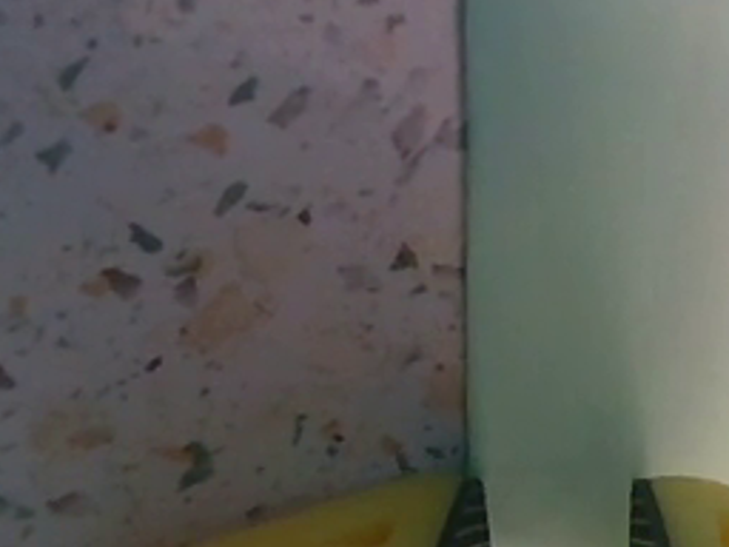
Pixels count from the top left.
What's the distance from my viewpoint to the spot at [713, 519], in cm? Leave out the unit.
7.9

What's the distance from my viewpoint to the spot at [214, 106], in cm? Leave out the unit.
7.1

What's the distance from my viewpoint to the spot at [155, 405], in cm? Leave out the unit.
7.9

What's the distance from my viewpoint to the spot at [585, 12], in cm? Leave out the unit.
7.7

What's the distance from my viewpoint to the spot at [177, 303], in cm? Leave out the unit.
7.6

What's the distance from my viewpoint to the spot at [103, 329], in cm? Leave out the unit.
7.5

